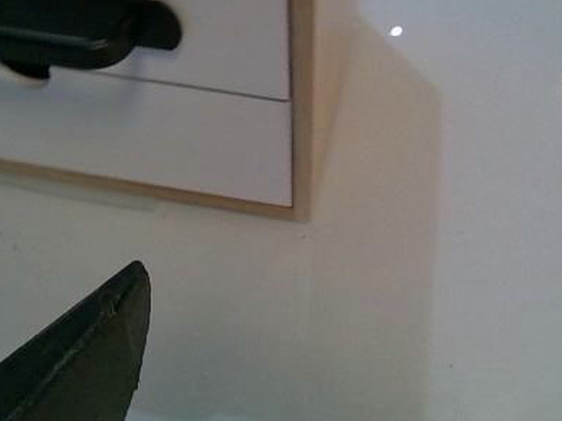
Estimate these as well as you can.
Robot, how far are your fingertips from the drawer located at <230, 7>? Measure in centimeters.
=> roughly 20.1 centimeters
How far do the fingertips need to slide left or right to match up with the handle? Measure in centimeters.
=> left: 16.4 centimeters
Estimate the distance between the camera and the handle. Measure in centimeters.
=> roughly 26.8 centimeters
